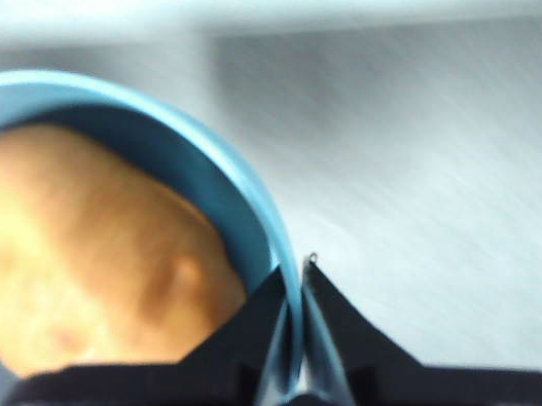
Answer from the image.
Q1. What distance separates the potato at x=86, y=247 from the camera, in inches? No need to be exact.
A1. Roughly 5 inches.

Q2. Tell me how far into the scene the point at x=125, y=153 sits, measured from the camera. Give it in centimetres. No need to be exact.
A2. Depth: 16 centimetres.

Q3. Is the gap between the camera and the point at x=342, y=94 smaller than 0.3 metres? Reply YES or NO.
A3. YES

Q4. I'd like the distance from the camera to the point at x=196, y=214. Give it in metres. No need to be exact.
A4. 0.15 metres from the camera.

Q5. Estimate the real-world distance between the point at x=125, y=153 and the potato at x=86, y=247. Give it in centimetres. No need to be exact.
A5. Roughly 4 centimetres in a straight line.

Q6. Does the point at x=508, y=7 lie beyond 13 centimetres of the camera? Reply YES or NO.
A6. YES

